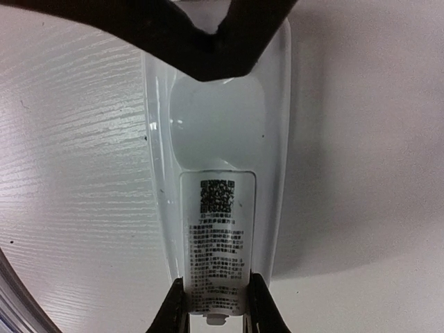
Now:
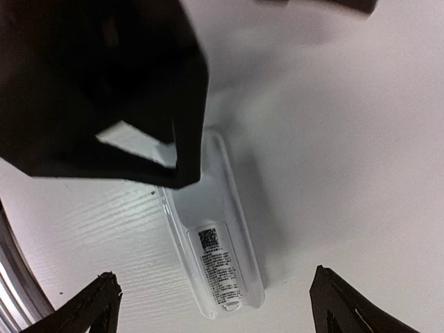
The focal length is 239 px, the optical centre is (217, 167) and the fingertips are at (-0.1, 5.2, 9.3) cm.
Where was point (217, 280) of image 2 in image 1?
[206, 274]
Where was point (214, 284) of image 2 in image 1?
[199, 278]
